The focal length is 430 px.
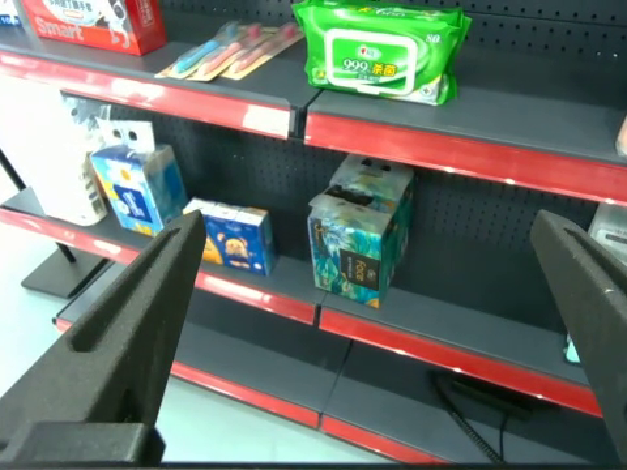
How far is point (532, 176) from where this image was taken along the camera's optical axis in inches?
18.18

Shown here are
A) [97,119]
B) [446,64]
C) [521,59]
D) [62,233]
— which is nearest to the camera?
[446,64]

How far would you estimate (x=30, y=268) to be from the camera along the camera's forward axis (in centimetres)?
144.3

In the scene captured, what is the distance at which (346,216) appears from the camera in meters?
0.689

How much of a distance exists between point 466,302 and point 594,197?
385 mm

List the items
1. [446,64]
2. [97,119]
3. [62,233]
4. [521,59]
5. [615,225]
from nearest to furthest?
[446,64] → [521,59] → [615,225] → [97,119] → [62,233]

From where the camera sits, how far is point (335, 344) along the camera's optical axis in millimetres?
1115

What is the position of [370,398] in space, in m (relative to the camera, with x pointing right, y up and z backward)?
(0.136, -0.390, -1.006)

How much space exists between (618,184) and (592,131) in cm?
8.0

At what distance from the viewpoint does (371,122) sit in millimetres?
510

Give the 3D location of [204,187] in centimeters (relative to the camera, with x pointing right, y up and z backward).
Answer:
(-26.1, 11.5, -105.3)

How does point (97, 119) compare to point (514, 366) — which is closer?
point (514, 366)

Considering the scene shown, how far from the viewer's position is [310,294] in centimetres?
81.0

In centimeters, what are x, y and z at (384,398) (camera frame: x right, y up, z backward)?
(17.1, -39.1, -100.6)

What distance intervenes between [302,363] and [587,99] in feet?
2.711

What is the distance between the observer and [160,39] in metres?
0.694

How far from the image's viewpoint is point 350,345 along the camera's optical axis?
43.56 inches

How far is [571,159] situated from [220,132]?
0.701m

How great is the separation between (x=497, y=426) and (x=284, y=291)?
1.959 ft

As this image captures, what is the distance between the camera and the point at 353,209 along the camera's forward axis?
27.41 inches

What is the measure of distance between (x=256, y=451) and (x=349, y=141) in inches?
31.75

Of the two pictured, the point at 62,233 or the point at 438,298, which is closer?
the point at 438,298

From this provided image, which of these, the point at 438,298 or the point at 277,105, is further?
the point at 438,298
